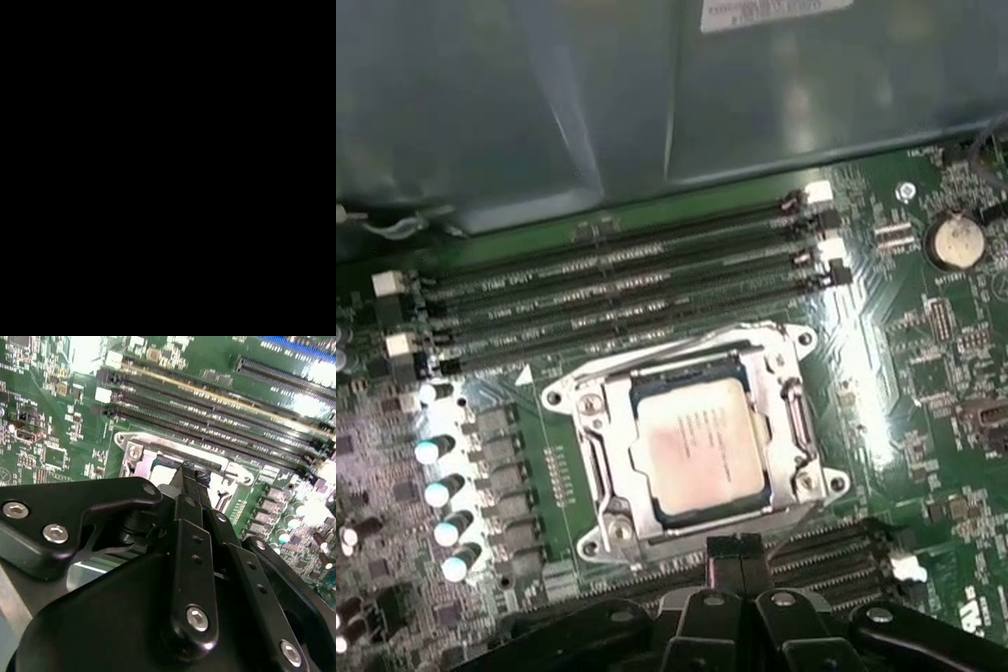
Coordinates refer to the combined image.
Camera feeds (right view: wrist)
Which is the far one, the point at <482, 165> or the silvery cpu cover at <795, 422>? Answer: silvery cpu cover at <795, 422>
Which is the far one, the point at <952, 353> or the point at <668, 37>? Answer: point at <952, 353>
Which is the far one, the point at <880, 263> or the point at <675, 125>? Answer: point at <880, 263>
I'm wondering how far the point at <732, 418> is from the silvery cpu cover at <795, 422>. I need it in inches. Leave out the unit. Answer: 0.9
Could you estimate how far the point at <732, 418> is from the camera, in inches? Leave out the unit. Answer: 7.7
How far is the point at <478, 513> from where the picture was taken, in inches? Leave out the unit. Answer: 7.9
